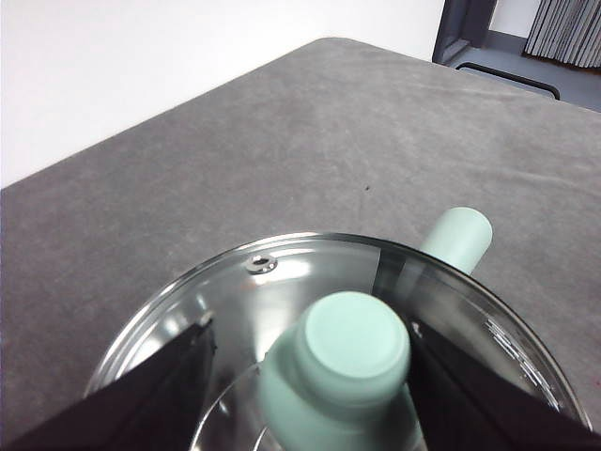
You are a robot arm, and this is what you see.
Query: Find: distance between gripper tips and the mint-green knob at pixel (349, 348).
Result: 1.9 cm
